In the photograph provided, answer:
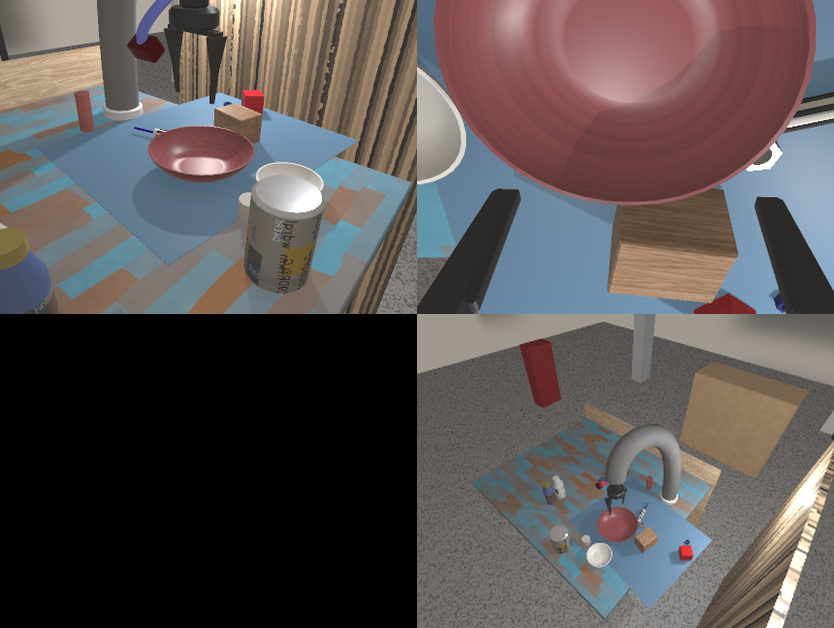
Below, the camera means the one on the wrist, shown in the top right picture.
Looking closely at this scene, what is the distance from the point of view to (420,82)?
0.233 meters

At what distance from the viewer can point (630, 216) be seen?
0.827 ft

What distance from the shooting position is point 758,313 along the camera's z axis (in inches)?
15.90

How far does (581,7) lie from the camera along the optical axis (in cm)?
19.8

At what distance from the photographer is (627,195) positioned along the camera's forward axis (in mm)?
241

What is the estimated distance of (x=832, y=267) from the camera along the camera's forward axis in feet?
1.141

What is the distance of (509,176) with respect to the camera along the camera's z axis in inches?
11.28

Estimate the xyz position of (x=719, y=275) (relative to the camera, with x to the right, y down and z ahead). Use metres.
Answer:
(0.063, 0.077, 0.255)

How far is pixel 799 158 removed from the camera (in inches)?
10.42

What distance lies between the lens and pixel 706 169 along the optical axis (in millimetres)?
232
